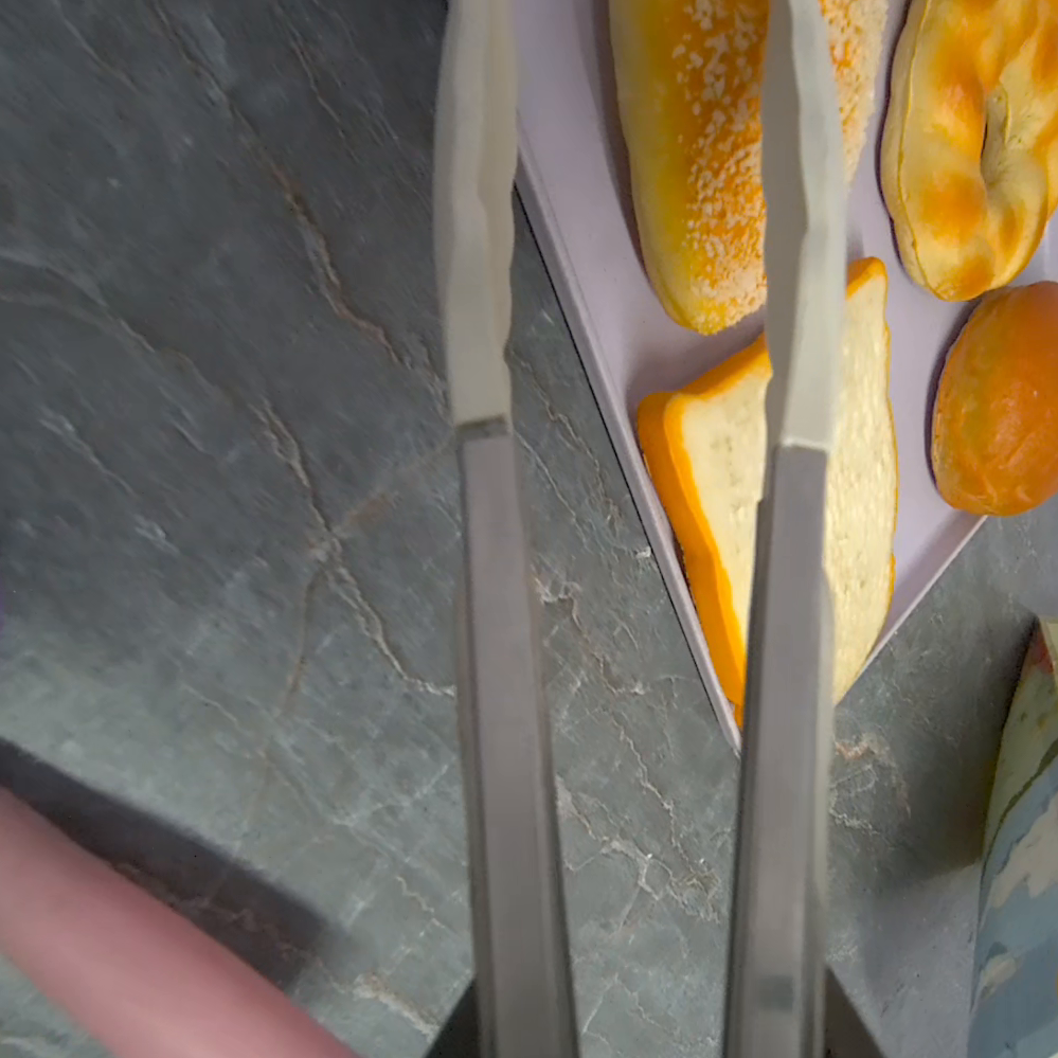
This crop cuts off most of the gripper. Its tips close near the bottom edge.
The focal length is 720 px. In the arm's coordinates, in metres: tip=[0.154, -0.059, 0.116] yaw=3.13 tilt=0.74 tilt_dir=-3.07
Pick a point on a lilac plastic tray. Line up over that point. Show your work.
Lilac plastic tray: pixel (640, 357)
Going straight down, the gripper lands at: (317, 696)
Error right in the image: about 0.095 m
Error up in the image: about 0.065 m
Image right, in the arm's axes = (cos(yaw), sin(yaw)) = (cos(3.13), sin(3.13)) = (-1.000, 0.012)
Image up, in the arm's axes = (-sin(yaw), cos(yaw)) = (-0.012, -1.000)
Move = error right * image right + error up * image up = 0.095 * (-1.000, 0.012) + 0.065 * (-0.012, -1.000) = (-0.096, -0.064) m
New position = tip + move = (0.154, -0.059) + (-0.096, -0.064) = (0.058, -0.123) m
Distance to move = sqrt((-0.096)^2 + (-0.064)^2) = 0.115 m
Lined up before the move (within 0.02 m)? 0.115 >= 0.02, so no
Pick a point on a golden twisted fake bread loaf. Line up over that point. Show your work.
Golden twisted fake bread loaf: pixel (986, 61)
Going straight down, the gripper lands at: (317, 696)
Error right in the image: about 0.216 m
Error up in the image: about 0.141 m
Image right, in the arm's axes = (cos(yaw), sin(yaw)) = (cos(3.13), sin(3.13)) = (-1.000, 0.012)
Image up, in the arm's axes = (-sin(yaw), cos(yaw)) = (-0.012, -1.000)
Move = error right * image right + error up * image up = 0.216 * (-1.000, 0.012) + 0.141 * (-0.012, -1.000) = (-0.218, -0.138) m
New position = tip + move = (0.154, -0.059) + (-0.218, -0.138) = (-0.064, -0.197) m
Distance to move = sqrt((-0.218)^2 + (-0.138)^2) = 0.258 m
Lined up before the move (within 0.02 m)? 0.258 >= 0.02, so no
